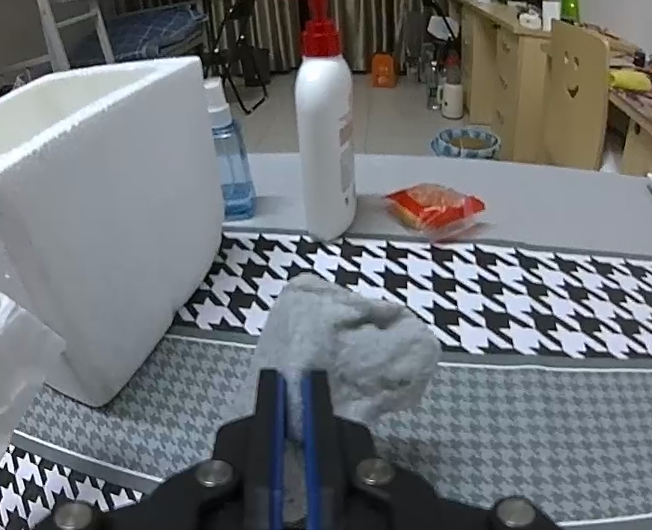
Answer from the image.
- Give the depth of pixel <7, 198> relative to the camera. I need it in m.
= 0.160
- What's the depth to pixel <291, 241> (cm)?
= 38.4
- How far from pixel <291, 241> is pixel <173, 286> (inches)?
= 4.6
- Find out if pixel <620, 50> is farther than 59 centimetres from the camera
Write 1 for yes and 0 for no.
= 1
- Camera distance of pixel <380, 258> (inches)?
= 14.1
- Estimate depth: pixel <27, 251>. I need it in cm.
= 17.7
